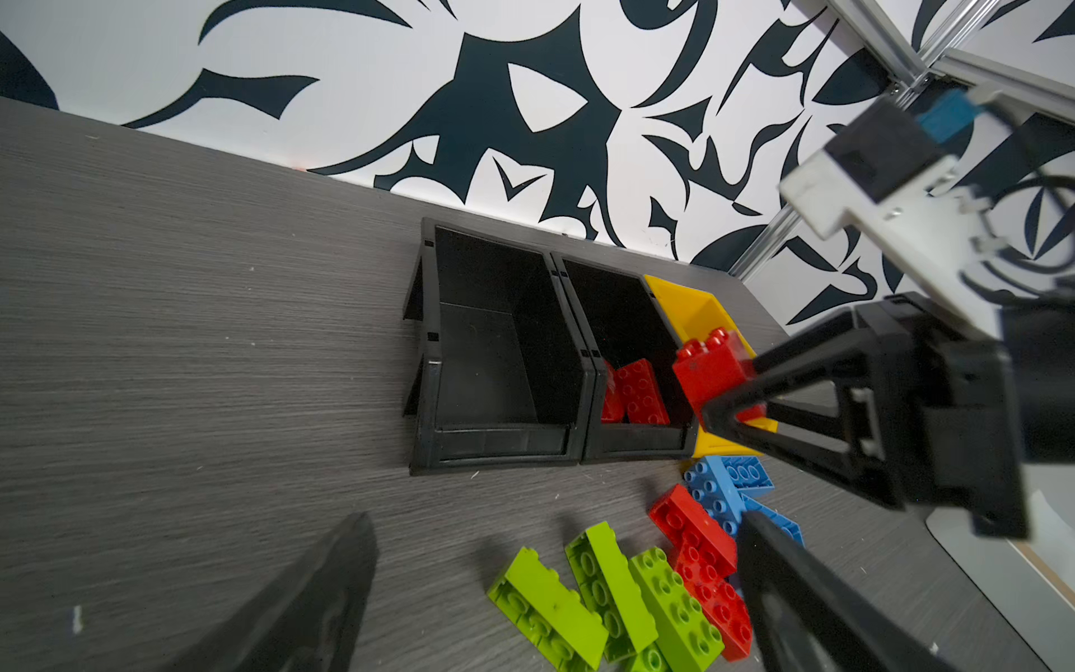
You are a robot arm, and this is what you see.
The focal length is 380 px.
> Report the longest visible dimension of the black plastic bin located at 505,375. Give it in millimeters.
Around 191 mm
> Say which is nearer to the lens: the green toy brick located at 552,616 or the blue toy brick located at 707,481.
The green toy brick
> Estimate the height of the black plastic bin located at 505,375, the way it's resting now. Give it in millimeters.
Around 83 mm
